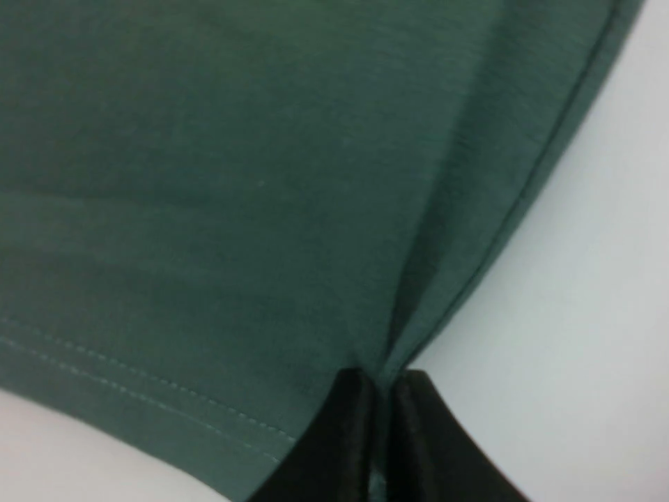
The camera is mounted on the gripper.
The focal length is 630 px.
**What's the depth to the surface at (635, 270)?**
~0.115 metres

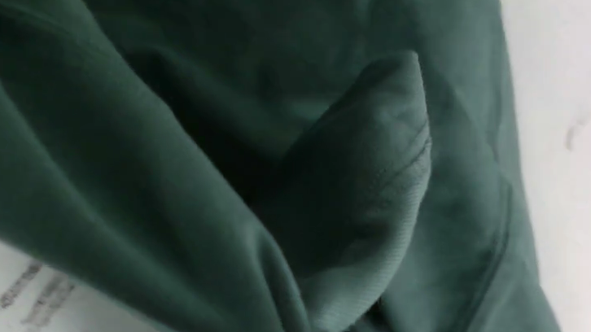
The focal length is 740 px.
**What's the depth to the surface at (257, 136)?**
~0.255 metres

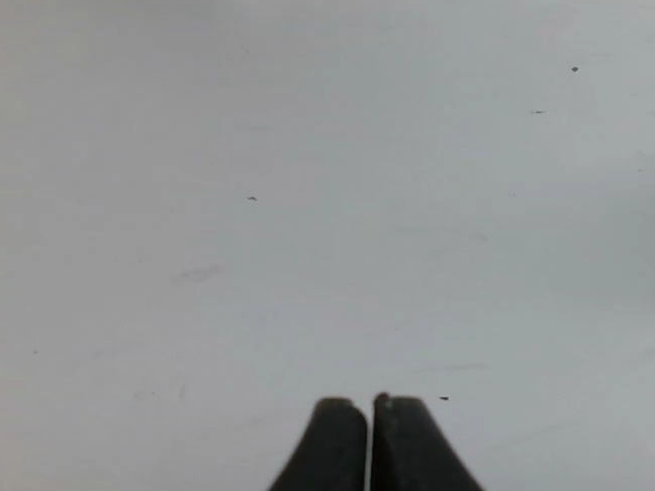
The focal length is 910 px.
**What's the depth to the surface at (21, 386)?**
~0.293 metres

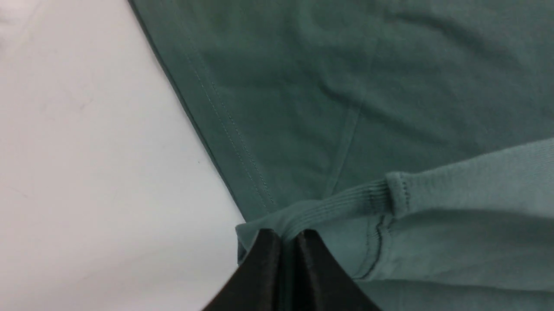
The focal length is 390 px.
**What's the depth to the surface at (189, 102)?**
~0.235 metres

